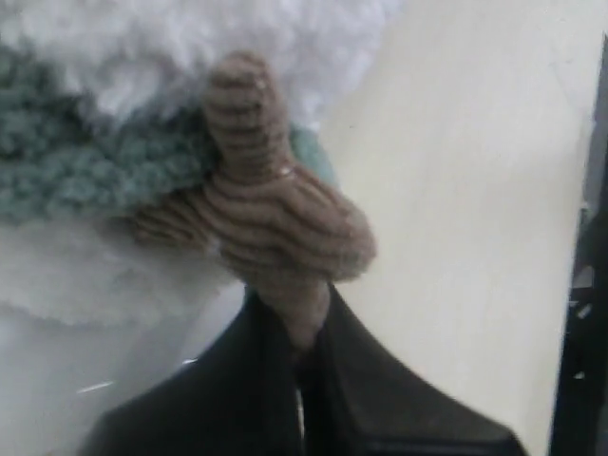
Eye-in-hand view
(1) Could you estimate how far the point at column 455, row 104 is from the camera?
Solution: 31.6 cm
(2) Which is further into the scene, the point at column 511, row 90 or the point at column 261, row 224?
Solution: the point at column 511, row 90
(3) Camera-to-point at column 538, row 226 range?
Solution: 33.2 cm
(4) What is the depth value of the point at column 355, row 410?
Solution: 6.0 cm
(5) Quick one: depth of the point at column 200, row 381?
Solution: 6.8 cm
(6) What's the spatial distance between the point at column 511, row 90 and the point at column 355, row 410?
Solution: 34.1 cm
